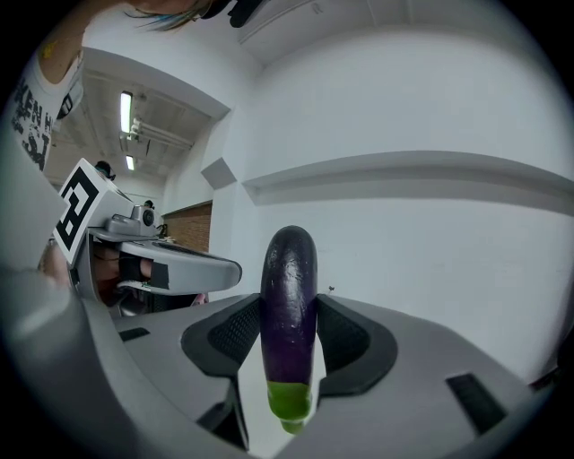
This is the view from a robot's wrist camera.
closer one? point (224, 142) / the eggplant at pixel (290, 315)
The eggplant at pixel (290, 315).
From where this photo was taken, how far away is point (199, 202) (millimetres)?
1763 mm.
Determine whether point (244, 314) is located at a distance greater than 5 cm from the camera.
Yes.
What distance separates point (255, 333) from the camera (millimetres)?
93 mm.
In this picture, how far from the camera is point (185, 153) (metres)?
3.097 m.
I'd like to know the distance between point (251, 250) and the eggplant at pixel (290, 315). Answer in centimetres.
109.5 cm.
